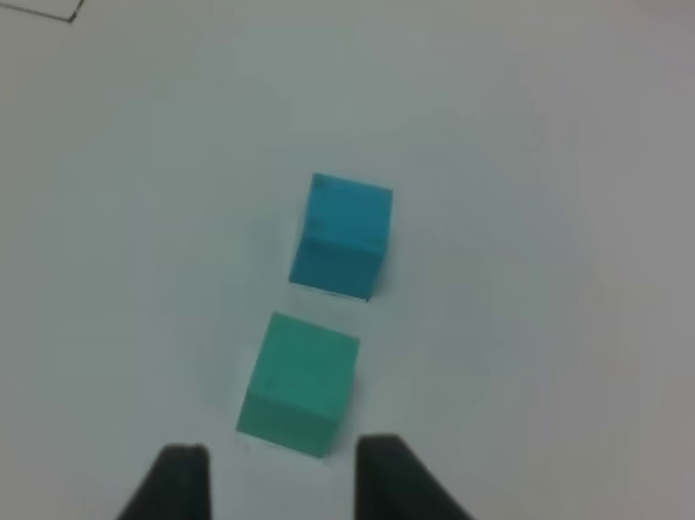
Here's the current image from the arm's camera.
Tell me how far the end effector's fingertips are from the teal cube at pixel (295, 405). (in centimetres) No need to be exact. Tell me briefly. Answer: The gap is 24 cm.
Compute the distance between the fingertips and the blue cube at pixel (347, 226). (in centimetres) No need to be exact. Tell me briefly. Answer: My estimate: 30 cm.
